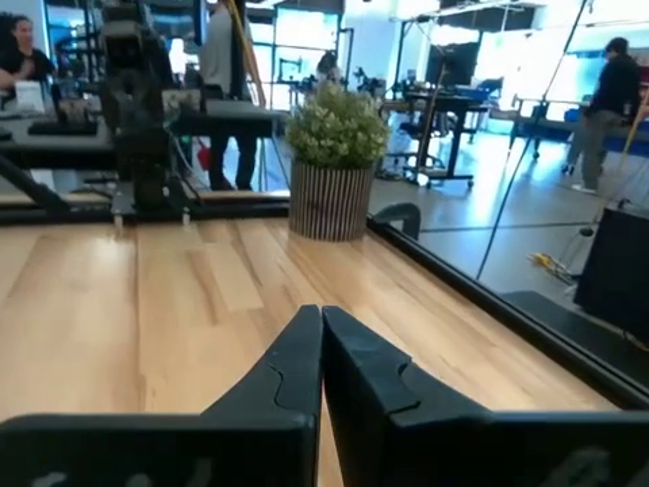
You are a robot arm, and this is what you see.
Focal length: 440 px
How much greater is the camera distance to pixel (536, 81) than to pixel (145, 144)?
3.96 metres
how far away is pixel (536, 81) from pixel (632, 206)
2.60 metres
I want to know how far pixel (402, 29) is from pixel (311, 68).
1.03 metres
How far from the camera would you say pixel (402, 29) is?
4.68 metres
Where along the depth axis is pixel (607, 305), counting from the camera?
2.46 metres
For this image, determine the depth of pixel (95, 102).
0.54 metres
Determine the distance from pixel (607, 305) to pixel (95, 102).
2.68 metres
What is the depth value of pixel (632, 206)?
2.51 metres
